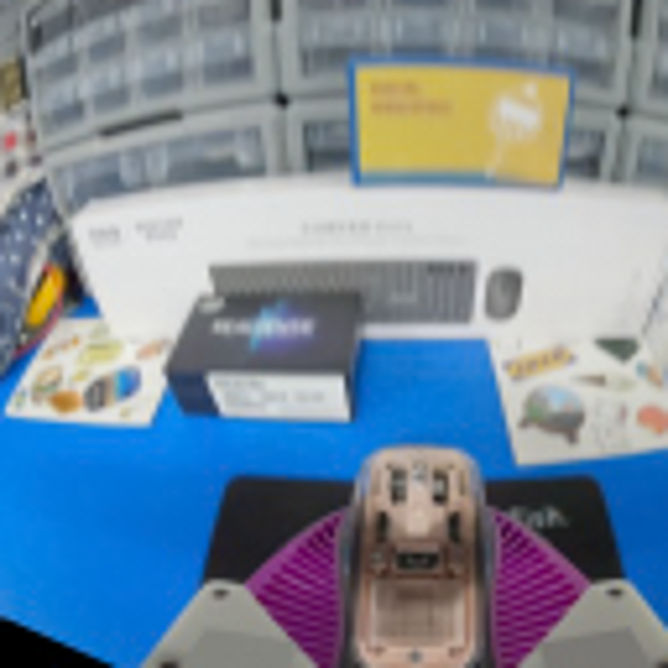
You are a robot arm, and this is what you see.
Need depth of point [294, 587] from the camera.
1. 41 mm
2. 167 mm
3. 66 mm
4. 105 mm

4.

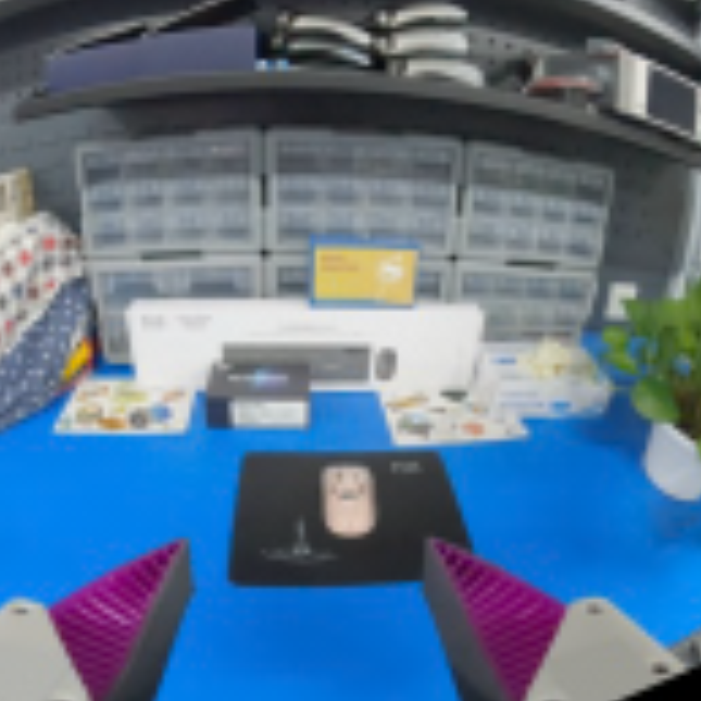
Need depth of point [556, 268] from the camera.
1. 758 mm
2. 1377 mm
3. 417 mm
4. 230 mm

1.

